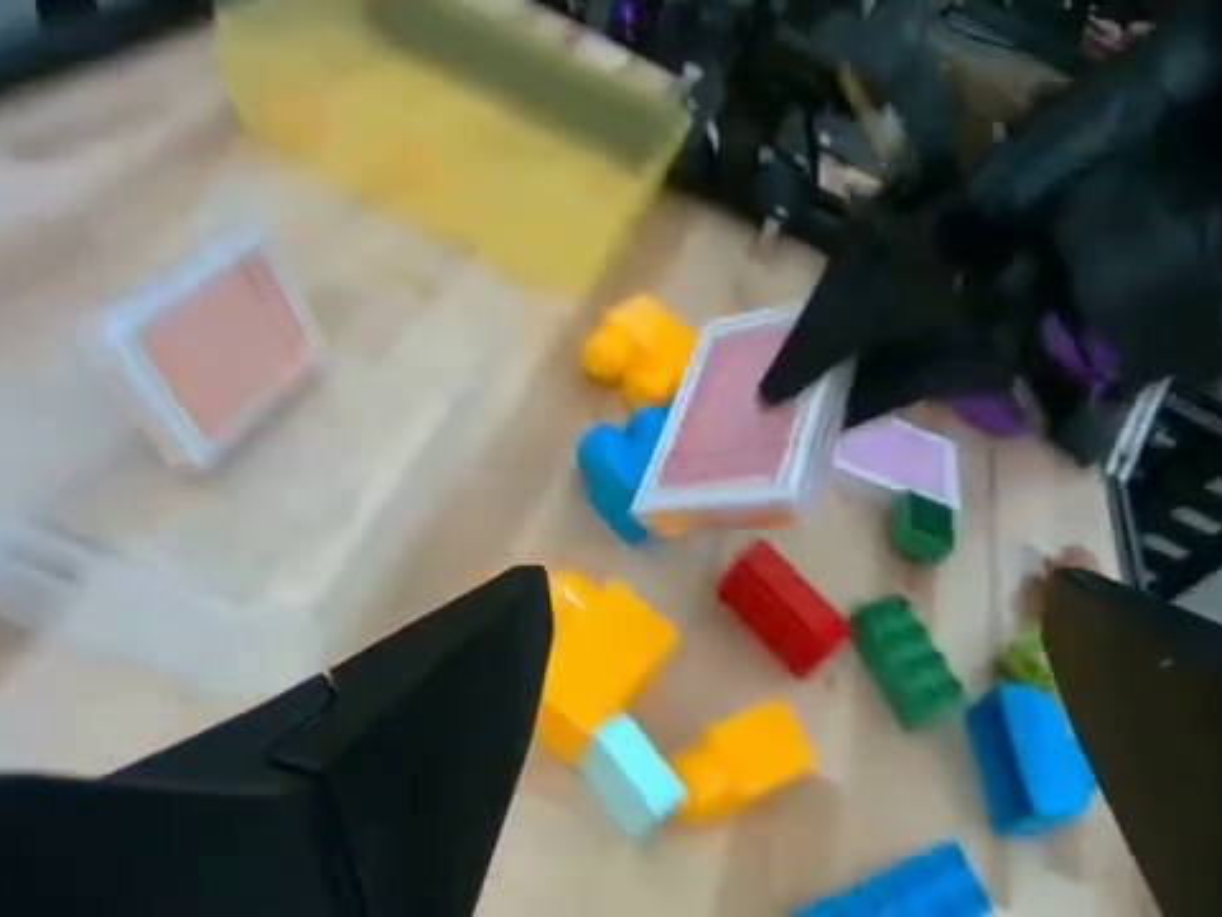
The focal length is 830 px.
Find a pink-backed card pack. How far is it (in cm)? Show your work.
Pixel: (210, 334)
Endpoints: (168, 276), (258, 420)
Size in pixels = √((258 − 168)² + (420 − 276)²) = 170 px
Physical size ≈ 6.8 cm
Depth = focal length × physical size ÷ size in pixels = 830 × 6.8 ÷ 170 = 33.2 cm
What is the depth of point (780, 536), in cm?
46.0
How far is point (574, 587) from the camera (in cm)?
35.5
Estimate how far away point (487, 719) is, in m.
0.084
